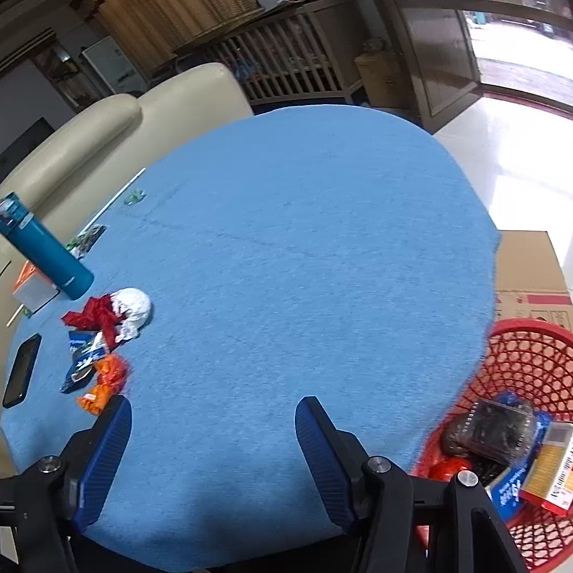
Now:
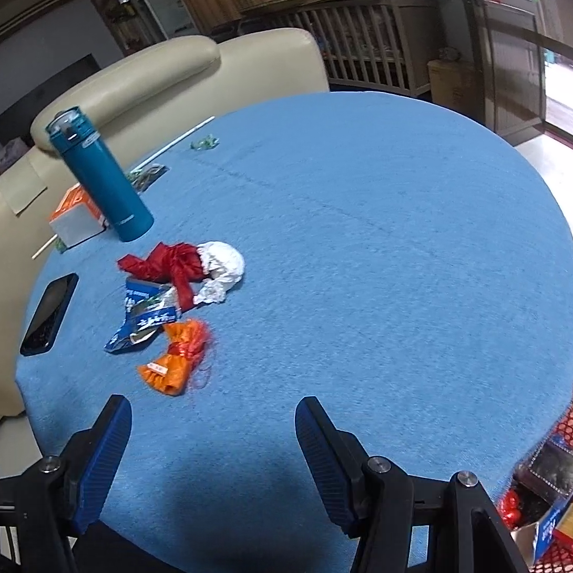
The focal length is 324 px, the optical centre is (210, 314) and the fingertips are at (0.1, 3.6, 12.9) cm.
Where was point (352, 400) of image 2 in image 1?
[230, 397]
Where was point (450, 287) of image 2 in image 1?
[322, 279]
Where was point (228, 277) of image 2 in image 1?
[135, 316]
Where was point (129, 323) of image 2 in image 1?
[73, 366]
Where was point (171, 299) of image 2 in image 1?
[100, 342]
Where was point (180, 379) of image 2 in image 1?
[103, 401]
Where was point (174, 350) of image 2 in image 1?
[100, 381]
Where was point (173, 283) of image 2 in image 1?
[101, 329]
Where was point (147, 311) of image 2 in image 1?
[83, 354]
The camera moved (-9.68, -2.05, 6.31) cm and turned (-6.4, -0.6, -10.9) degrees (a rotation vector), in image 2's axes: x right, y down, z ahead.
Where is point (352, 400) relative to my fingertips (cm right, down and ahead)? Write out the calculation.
In image 1: (230, 397)
Lens distortion: too large to triangulate
Depth ≈ 21.9 cm
Right of the camera ≈ 10.6 cm
Down from the camera ≈ 6.5 cm
From the fingertips = (right, down, depth) - fingertips = (10.6, 6.5, 21.9) - (0.1, 3.6, 12.9) = (10.5, 2.9, 9.0) cm
Would closing now pinch that exact spot? no
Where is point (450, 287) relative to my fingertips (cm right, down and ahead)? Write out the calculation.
In image 1: (322, 279)
Lens distortion: too large to triangulate
Depth ≈ 23.2 cm
Right of the camera ≈ 21.7 cm
Down from the camera ≈ -2.4 cm
From the fingertips = (right, down, depth) - fingertips = (21.7, -2.4, 23.2) - (0.1, 3.6, 12.9) = (21.6, -6.0, 10.3) cm
Would closing now pinch that exact spot? no
